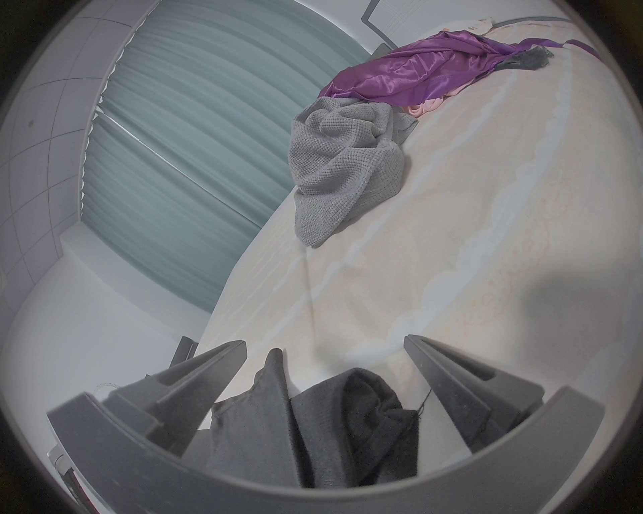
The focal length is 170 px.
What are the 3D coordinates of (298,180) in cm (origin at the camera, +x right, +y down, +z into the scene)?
(-2.6, -8.7, 18.7)

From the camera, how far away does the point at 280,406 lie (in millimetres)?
92

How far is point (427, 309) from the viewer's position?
71 mm

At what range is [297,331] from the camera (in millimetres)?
142

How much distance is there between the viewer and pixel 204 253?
167.2 centimetres

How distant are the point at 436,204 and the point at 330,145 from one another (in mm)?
121

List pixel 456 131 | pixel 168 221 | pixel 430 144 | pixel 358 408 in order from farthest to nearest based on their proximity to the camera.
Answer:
pixel 168 221
pixel 430 144
pixel 456 131
pixel 358 408

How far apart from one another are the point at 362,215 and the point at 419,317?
117 mm

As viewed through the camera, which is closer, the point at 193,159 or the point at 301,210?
the point at 301,210

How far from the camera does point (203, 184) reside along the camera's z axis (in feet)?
4.139

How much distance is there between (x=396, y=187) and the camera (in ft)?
0.453

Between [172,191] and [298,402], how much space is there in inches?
76.07

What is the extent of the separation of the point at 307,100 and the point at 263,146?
493 mm

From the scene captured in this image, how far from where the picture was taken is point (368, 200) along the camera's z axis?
0.150 metres

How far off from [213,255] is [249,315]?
175.4cm

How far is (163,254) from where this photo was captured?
5.229ft

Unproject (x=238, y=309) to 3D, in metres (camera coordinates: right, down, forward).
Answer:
(-0.193, 0.123, 0.375)

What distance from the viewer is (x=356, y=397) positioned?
0.064 meters

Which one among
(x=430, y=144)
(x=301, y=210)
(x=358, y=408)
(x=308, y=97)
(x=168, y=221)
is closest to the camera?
(x=358, y=408)

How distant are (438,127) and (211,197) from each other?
1688mm

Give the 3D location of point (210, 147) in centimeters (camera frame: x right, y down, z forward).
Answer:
(-89.1, -88.5, 110.2)

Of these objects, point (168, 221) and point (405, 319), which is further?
point (168, 221)

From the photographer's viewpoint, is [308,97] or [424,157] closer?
[424,157]
